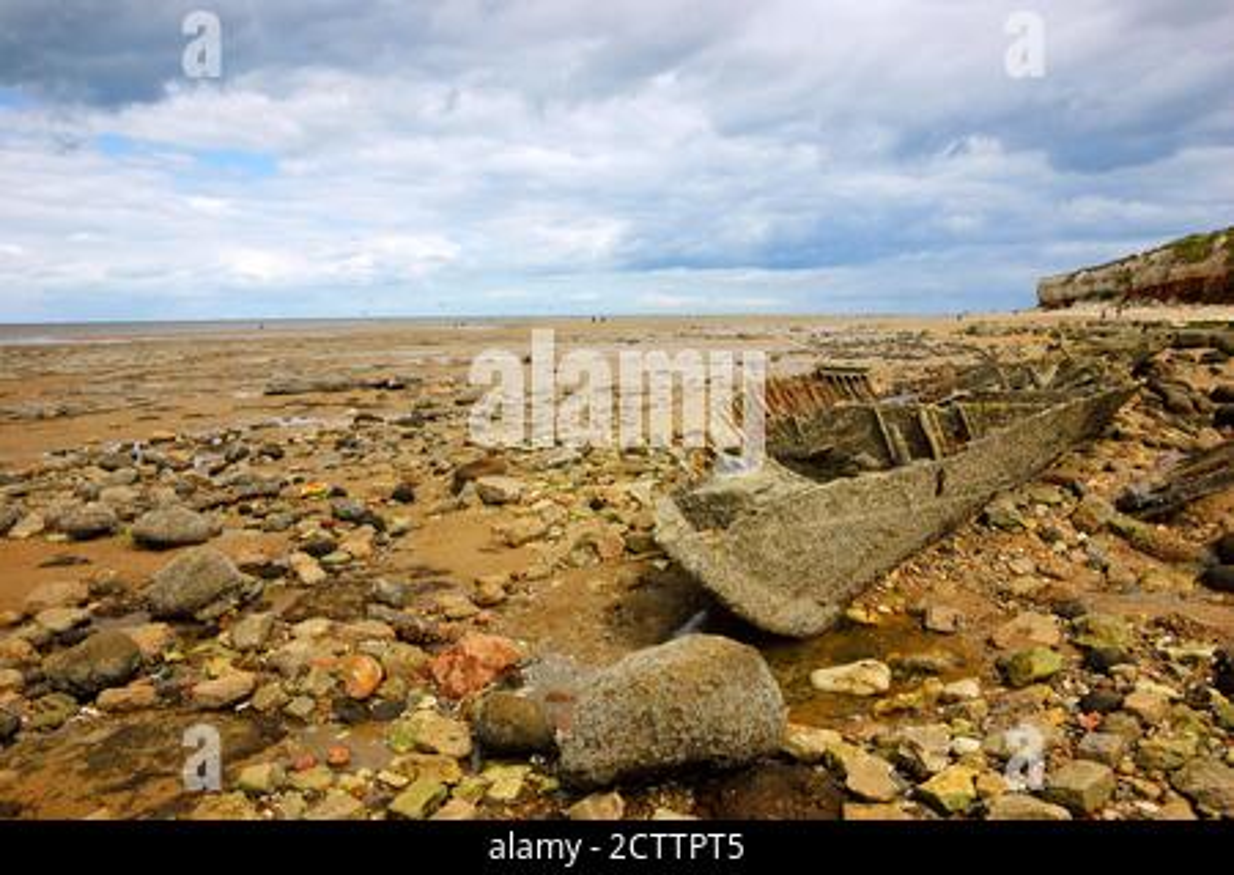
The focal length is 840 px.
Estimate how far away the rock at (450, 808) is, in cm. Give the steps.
Endpoints: (430, 815), (477, 814)
Real span ≈ 23.0 cm
Span in pixels = √((477 − 430)² + (815 − 814)²) = 47 px
Distance from the camera = focal length × real span ÷ span in pixels = 840 × 23.0 ÷ 47 = 411.1 cm
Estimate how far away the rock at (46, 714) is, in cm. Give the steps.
Endpoints: (21, 723), (77, 704)
Real span ≈ 36.9 cm
Span in pixels = √((77 − 21)² + (723 − 704)²) = 59 px
Distance from the camera = focal length × real span ÷ span in pixels = 840 × 36.9 ÷ 59 = 525.4 cm
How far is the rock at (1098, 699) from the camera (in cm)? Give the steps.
Endpoints: (1080, 698), (1122, 703)
Real span ≈ 24.8 cm
Span in pixels = √((1122 − 1080)² + (703 − 698)²) = 42 px
Distance from the camera = focal length × real span ÷ span in pixels = 840 × 24.8 ÷ 42 = 496.0 cm
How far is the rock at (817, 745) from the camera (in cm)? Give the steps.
Endpoints: (786, 734), (843, 743)
Real span ≈ 31.3 cm
Span in pixels = √((843 − 786)² + (743 − 734)²) = 58 px
Distance from the camera = focal length × real span ÷ span in pixels = 840 × 31.3 ÷ 58 = 453.3 cm
